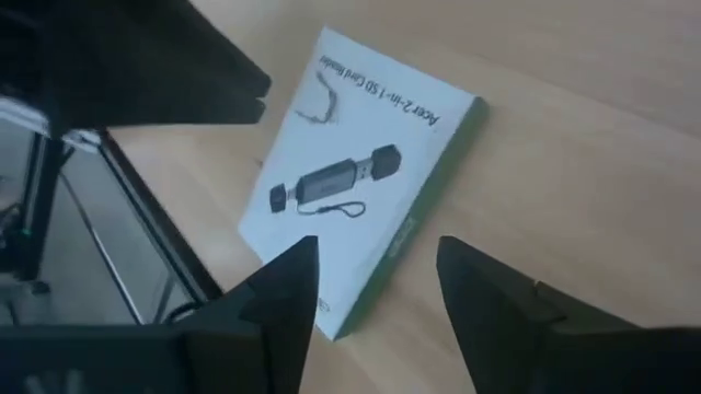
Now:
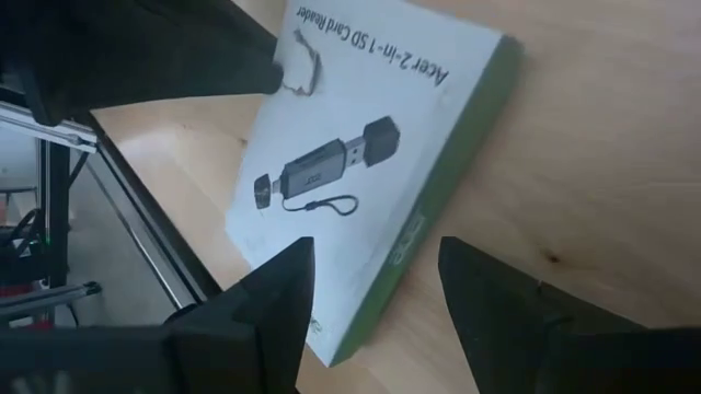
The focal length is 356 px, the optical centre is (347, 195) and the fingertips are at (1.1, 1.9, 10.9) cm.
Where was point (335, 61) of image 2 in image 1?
[350, 100]
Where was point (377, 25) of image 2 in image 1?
[386, 79]
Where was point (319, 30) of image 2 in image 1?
[338, 75]
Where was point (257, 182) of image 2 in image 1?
[273, 190]
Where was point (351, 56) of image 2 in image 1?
[364, 98]
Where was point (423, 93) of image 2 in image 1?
[419, 130]
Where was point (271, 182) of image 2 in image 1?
[286, 190]
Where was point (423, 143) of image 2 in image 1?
[418, 166]
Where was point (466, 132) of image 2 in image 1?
[448, 160]
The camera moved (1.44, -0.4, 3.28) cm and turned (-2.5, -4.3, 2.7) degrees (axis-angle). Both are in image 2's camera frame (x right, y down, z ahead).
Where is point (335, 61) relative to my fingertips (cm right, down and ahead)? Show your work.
In image 1: (350, 100)
Lens distortion: small
With the camera's turn undone = (350, 100) rotated by (2.5, 4.3, -2.7) degrees = (372, 82)
Shift in x = 372 - 335 = 37 px
Pixels from centre = 372 - 347 = 25 px
Depth = (focal length × move right - pixels from centre × move ahead) / shift = (356 × 1.44 - 25 × 3.28) / 37 = (512.64 - 82) / 37 = 430.64 / 37 = 11.6 cm
Right of the camera = (x - centre x) × depth / focal length = (335 - 347) × 11.6 / 356 = -0.4 cm
Down from the camera = (y - centre y) × depth / focal length = (61 - 195) × 11.6 / 356 = -4.4 cm
Offset = (right, down, depth) - fingertips = (-0.4, -4.4, 11.6) - (1.1, 1.9, 10.9) = (-1.5, -6.3, 0.7) cm
Between the fingers? no
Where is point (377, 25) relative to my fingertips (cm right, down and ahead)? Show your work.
In image 1: (386, 79)
Lens distortion: small
With the camera's turn undone = (386, 79) rotated by (2.5, 4.3, -2.7) degrees = (408, 58)
Shift in y = 58 - 25 = 33 px
Pixels from centre = 58 - 195 = -137 px
Depth = (focal length × move down - pixels from centre × move ahead) / shift = (356 × (-0.4) - (-137) × 3.28) / 33 = (-142.4 - (-449.36)) / 33 = 306.96 / 33 = 9.3 cm
Right of the camera = (x - centre x) × depth / focal length = (377 - 347) × 9.3 / 356 = 0.8 cm
Down from the camera = (y - centre y) × depth / focal length = (25 - 195) × 9.3 / 356 = -4.4 cm
Offset = (right, down, depth) - fingertips = (0.8, -4.4, 9.3) - (1.1, 1.9, 10.9) = (-0.3, -6.3, -1.6) cm
Between the fingers? no
